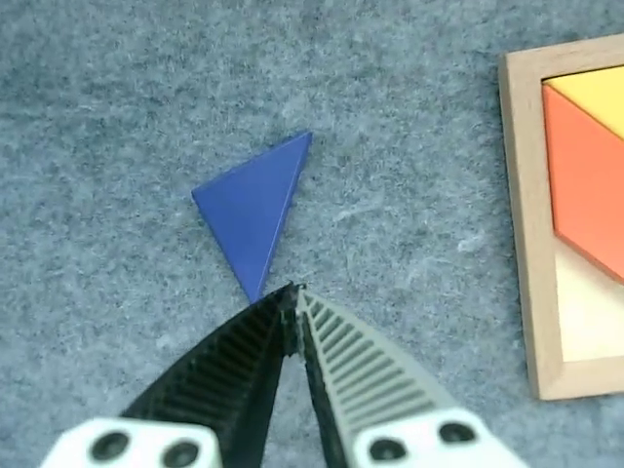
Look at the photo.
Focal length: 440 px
### Find the depth of the spot at [253, 177].
The estimated depth of the spot at [253, 177] from the camera is 149 millimeters.

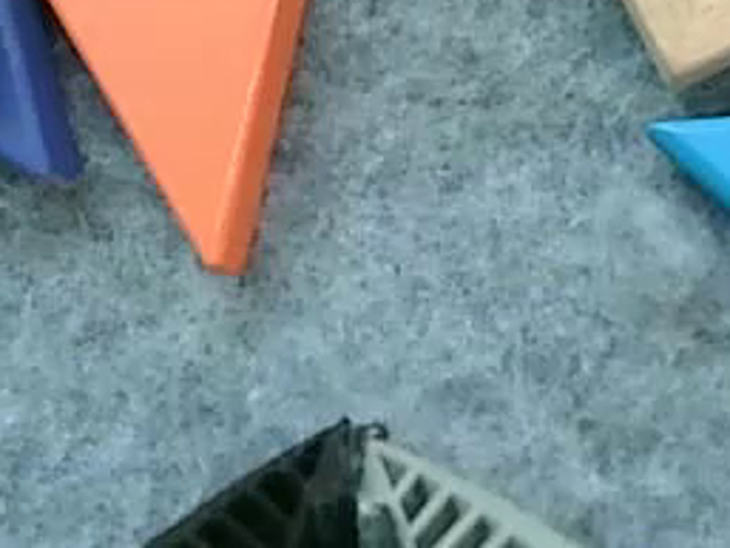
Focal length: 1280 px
### Find the depth of the spot at [66, 523].
The estimated depth of the spot at [66, 523] from the camera is 138 millimeters.

